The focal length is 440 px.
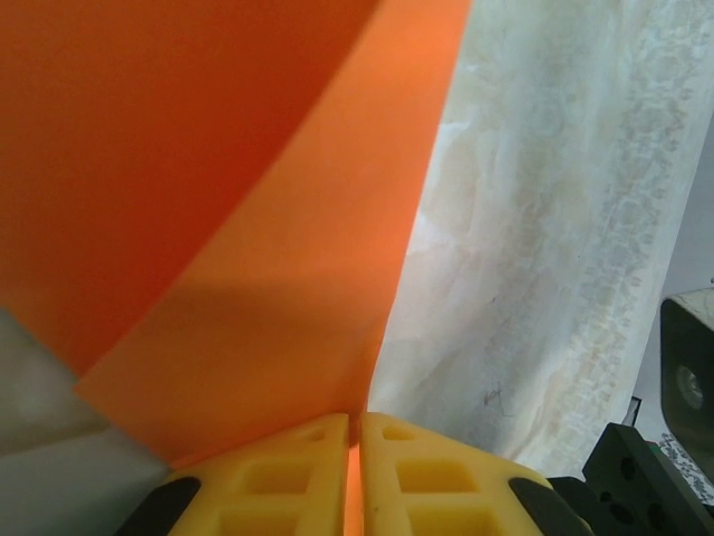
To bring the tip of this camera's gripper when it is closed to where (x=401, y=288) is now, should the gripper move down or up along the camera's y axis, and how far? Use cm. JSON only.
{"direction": "up", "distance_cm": 3.0}

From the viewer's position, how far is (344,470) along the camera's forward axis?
0.227ft

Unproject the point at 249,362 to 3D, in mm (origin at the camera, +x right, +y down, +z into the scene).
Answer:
(-16, 14, 70)

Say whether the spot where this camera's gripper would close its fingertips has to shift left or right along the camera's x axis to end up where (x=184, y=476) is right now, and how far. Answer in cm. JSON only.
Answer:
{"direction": "left", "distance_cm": 2.5}

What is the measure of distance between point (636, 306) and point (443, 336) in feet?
1.102

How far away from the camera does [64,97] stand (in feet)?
0.145

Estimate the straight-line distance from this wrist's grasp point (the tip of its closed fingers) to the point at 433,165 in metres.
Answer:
0.061

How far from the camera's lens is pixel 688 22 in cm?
25.2

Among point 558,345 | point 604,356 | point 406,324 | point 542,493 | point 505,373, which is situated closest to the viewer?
point 542,493

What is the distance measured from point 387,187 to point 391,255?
0.048 ft

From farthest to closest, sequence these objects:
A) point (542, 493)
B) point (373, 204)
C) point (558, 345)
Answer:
point (558, 345), point (373, 204), point (542, 493)

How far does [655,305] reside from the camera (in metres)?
0.467

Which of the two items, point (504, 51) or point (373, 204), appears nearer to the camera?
point (373, 204)

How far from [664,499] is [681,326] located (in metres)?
0.046

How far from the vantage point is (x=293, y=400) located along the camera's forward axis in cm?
8.0

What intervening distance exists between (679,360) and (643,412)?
640 mm

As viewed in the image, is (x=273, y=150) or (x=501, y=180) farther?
(x=501, y=180)

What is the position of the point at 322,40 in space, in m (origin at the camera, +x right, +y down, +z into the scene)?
(-0.004, -0.034, 0.064)

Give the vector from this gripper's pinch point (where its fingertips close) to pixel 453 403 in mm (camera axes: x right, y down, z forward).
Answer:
(32, 7, 45)

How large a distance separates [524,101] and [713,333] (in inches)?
2.94

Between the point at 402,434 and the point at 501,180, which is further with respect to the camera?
the point at 501,180

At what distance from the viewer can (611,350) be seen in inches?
13.22

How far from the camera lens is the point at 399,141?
3.27 inches

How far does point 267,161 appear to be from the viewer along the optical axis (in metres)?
0.063

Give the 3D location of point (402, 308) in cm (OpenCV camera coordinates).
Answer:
(1.2, 0.9, 10.3)

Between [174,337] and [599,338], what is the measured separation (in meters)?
0.299

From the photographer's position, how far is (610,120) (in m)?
0.188
